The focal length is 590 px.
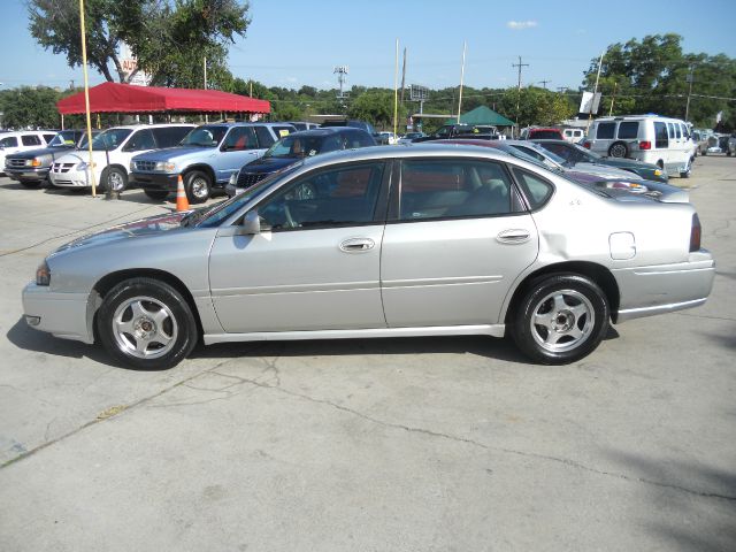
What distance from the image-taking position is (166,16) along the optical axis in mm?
29047

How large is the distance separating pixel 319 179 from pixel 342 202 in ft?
0.79

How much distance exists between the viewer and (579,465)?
3090mm

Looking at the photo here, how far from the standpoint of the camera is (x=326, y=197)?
4.25 m

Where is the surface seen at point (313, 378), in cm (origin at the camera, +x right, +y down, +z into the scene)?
(-39, 73, 420)

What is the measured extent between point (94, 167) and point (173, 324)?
12416 mm

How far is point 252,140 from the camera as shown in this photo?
559 inches

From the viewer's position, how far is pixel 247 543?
2.58m

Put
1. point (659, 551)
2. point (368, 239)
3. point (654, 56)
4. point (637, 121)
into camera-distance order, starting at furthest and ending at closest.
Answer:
point (654, 56) → point (637, 121) → point (368, 239) → point (659, 551)

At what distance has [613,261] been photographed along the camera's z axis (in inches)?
165

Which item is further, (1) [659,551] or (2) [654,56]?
(2) [654,56]

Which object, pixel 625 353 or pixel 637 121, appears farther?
pixel 637 121

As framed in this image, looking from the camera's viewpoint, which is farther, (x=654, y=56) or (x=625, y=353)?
(x=654, y=56)

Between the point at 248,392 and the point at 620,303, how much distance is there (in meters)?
2.73

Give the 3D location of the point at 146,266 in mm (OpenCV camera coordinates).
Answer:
(-1575, -70, 4188)

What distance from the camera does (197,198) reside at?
1328 cm

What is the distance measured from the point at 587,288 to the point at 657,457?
4.48ft

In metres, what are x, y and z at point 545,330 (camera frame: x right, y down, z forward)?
(1.30, 0.40, 4.30)

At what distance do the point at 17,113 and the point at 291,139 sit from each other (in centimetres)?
6506

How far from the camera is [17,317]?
570cm

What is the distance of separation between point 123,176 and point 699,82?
81.7m

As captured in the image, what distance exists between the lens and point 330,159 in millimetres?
4352

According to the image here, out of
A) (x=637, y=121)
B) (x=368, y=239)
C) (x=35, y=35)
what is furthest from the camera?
(x=35, y=35)
